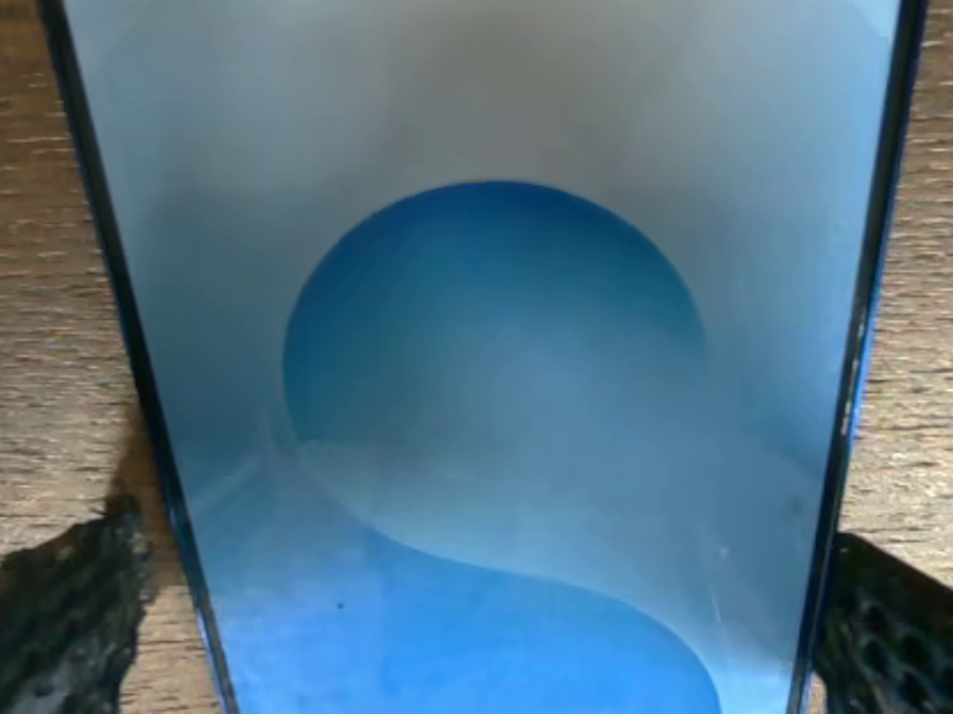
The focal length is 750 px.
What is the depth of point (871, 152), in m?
0.071
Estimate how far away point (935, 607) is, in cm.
7.3
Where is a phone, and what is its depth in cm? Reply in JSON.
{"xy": [489, 122], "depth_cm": 6.9}
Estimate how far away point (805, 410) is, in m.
0.081
